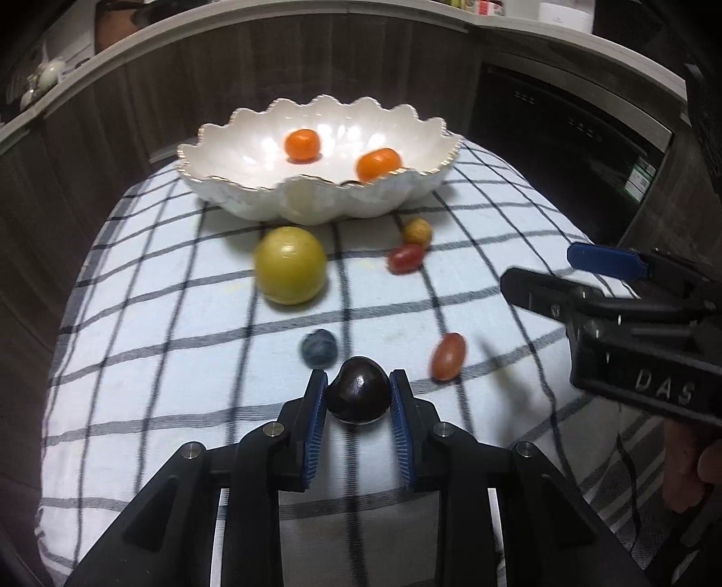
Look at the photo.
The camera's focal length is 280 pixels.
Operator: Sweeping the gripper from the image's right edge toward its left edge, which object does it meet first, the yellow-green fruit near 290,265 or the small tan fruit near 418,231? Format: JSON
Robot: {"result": "the small tan fruit"}
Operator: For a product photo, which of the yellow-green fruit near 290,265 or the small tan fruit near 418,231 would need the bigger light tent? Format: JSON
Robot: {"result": "the yellow-green fruit"}
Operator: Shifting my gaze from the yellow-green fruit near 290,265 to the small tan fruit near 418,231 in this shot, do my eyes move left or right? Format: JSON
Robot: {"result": "right"}
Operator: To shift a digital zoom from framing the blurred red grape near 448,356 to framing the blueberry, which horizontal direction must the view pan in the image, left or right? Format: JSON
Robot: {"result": "left"}
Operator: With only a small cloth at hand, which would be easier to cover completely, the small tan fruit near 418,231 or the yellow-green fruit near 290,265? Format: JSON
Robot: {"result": "the small tan fruit"}
